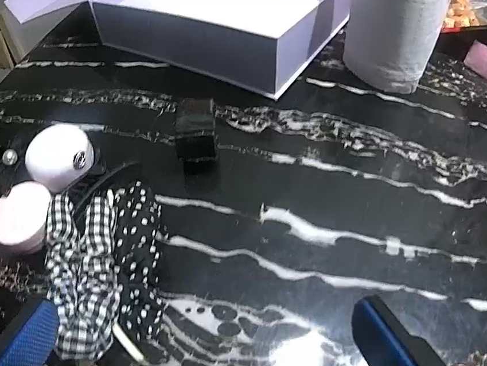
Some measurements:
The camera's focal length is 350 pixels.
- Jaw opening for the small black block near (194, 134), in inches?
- Around 1.1 in across.
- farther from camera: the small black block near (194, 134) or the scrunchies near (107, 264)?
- The small black block is deeper.
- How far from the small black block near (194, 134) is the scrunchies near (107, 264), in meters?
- 0.105 m
